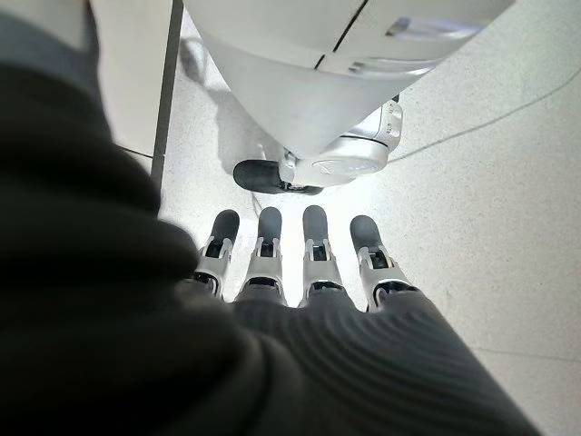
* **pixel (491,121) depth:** 493 mm
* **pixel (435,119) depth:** 494 mm
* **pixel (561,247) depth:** 489 mm
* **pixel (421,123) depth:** 494 mm
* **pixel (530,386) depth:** 493 mm
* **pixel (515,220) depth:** 491 mm
